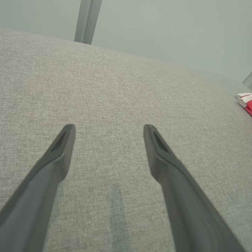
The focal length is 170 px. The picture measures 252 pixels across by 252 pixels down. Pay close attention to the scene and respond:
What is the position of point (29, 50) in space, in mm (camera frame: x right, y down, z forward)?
(-142, -112, 232)

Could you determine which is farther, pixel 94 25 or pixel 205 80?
pixel 94 25

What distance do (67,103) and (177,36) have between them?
727mm

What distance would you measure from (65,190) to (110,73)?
197 millimetres

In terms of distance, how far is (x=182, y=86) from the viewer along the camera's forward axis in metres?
0.336

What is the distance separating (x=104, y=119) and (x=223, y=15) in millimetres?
847

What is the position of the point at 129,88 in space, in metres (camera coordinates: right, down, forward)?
(0.007, -0.056, 0.252)

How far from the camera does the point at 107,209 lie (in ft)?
0.423

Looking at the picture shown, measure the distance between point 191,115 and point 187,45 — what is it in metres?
0.659

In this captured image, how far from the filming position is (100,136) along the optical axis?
0.170 meters

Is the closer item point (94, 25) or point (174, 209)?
point (174, 209)

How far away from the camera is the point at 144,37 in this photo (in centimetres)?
70.0

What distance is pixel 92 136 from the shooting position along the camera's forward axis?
0.165 m

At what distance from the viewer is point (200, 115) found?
0.277m

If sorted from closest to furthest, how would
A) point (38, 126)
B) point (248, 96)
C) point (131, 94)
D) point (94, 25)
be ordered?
point (38, 126), point (131, 94), point (248, 96), point (94, 25)

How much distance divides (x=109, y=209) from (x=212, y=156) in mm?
150

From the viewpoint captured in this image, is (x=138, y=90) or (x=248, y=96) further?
(x=248, y=96)

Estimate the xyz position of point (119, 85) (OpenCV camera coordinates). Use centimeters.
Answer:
(-0.8, -6.0, 24.9)

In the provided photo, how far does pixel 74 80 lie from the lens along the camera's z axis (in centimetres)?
21.8

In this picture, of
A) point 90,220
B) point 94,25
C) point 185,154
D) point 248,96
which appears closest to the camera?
point 90,220

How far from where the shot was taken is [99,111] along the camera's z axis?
19.3 centimetres

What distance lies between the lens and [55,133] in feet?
0.498

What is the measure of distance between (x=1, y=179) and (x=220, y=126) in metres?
0.291
